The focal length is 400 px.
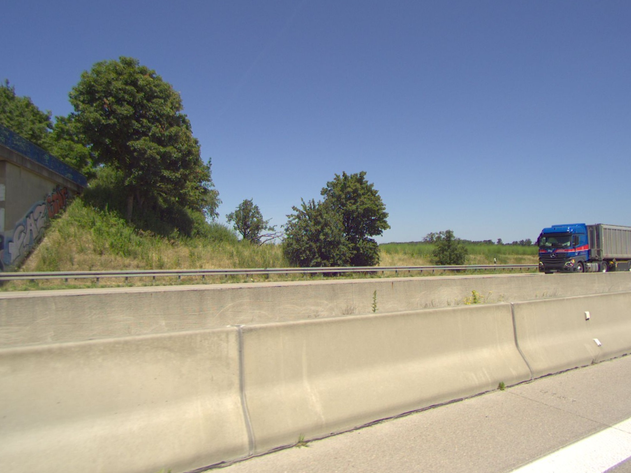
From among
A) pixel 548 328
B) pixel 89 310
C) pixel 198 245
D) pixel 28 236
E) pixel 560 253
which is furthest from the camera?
pixel 560 253

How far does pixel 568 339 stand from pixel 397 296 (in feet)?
8.09

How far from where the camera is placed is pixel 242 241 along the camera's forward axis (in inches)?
1401

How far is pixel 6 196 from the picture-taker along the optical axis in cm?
1987

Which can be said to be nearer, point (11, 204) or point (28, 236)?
point (11, 204)

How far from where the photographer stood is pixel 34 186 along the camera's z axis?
905 inches

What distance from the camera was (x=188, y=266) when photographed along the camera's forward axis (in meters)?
25.8

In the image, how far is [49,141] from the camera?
39.1m

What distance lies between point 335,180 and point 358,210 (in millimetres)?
4333

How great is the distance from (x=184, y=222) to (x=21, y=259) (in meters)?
13.8

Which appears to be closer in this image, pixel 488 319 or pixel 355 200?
pixel 488 319

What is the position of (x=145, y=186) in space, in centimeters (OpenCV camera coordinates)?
(-1270, -360, 2960)

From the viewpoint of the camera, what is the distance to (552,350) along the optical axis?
17.2 feet

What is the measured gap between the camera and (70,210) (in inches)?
995

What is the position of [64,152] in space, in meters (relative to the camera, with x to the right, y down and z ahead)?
(-26.92, -8.70, 42.05)

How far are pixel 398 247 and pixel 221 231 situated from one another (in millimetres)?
22638

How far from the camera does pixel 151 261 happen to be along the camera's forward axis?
24720mm

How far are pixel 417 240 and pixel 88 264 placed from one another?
38909mm

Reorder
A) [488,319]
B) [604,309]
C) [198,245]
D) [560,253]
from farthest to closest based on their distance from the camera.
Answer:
[560,253] > [198,245] > [604,309] > [488,319]

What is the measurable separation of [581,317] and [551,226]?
105 ft

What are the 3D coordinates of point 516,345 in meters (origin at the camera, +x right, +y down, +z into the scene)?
(2.35, 1.24, 4.89)

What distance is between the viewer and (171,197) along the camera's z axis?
39.9 meters

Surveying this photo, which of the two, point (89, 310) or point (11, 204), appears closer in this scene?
point (89, 310)
